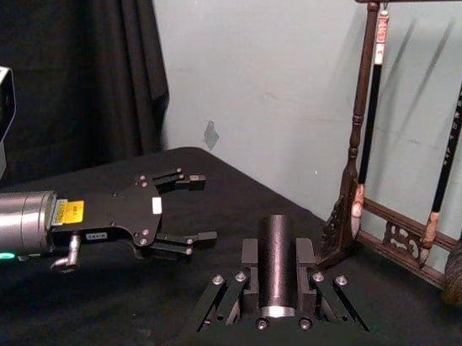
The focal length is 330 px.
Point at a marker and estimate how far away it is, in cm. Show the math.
Position in the image: (277, 265)
Edge pixels: (257, 266), (297, 266)
Apparent size = 297 - 257 = 40 px
Real size ≈ 1.7 cm
Distance from the camera = focal length · real size / apparent size = 330 · 1.7 / 40 = 14.0 cm
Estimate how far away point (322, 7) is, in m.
0.464
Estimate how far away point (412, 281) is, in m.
0.416
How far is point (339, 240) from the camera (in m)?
0.433
